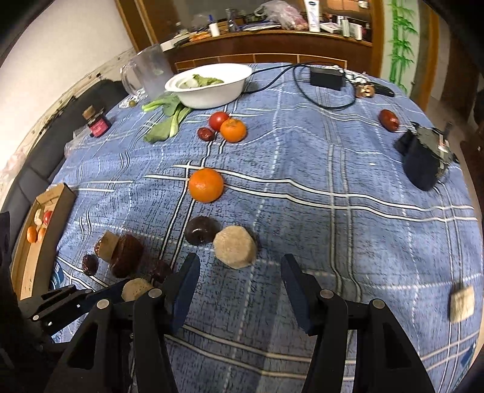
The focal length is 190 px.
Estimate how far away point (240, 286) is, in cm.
13.5
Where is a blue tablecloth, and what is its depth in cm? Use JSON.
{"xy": [333, 212], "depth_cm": 15.1}
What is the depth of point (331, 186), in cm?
16.5
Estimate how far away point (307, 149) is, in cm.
17.6
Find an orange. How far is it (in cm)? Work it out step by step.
Position in the image: (206, 184)
Opposite edges: (188, 185), (224, 185)
Size in pixels = 224 − 188 = 36 px
Real size ≈ 3.4 cm
Depth = focal length × real size ÷ size in pixels = 190 × 3.4 ÷ 36 = 17.9 cm
